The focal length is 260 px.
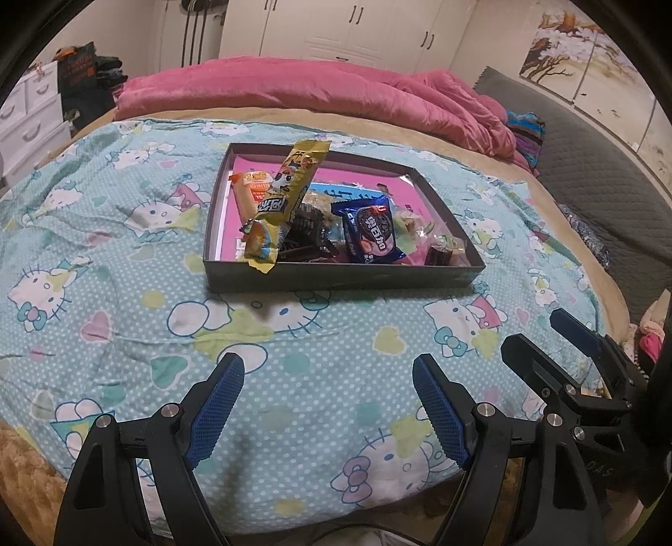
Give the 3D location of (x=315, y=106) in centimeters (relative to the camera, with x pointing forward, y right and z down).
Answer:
(55.8, -4.1, -47.4)

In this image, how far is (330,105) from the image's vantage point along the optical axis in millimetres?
570

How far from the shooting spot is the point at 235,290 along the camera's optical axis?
0.688ft

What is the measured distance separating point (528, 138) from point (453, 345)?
5.671 feet

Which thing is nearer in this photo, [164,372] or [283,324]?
[164,372]

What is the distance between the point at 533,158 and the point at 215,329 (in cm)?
185.6

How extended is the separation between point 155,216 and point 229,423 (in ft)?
0.779

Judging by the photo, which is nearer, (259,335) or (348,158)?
(259,335)

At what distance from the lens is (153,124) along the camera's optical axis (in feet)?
1.205

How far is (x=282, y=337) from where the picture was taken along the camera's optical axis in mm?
197

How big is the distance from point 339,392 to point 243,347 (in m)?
0.079

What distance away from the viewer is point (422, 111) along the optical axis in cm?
68.5

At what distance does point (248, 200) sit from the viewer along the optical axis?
0.245 m

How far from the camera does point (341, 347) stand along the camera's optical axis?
0.205 metres

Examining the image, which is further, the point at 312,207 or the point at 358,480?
the point at 312,207

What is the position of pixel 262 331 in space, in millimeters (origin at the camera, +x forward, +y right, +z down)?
(196, -54, 34)

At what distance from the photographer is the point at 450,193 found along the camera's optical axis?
1.415 feet
